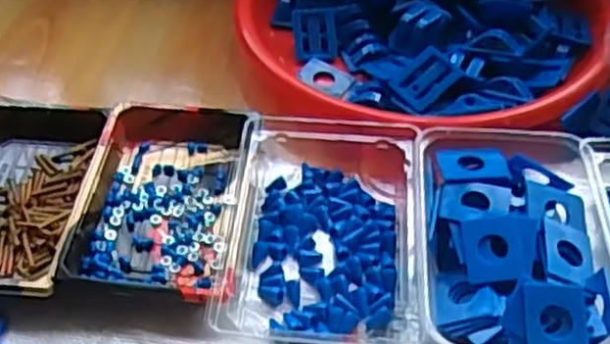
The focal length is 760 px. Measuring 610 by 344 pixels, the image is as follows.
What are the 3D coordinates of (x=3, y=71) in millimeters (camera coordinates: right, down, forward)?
(-257, -86, 630)

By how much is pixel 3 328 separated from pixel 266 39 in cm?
31.0

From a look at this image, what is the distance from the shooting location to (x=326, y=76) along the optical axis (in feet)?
2.002

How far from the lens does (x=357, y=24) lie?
62.8 centimetres

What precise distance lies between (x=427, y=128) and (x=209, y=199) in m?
0.156

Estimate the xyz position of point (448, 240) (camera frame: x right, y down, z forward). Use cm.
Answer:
(8.7, 4.1, 46.7)

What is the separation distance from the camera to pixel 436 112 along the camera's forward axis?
1.800ft

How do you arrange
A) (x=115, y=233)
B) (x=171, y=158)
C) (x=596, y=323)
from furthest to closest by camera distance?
(x=171, y=158) → (x=115, y=233) → (x=596, y=323)

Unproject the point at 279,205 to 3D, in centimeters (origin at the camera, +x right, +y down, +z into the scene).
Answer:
(-1.7, 2.2, 51.2)

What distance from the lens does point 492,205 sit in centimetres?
47.6

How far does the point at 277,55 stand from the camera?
0.621m

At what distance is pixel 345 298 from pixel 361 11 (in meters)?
0.266

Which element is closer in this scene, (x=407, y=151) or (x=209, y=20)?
(x=407, y=151)

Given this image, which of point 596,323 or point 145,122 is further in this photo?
point 145,122

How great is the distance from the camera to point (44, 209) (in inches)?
20.09

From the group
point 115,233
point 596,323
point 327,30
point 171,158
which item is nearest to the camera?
point 596,323

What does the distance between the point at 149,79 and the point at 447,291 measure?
1.032ft

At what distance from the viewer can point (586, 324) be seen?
0.424m

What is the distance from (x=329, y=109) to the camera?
1.834ft

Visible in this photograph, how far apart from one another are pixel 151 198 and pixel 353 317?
0.163m

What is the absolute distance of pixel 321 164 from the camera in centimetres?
55.4

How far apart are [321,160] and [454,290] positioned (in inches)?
5.79

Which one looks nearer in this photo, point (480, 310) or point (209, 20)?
point (480, 310)
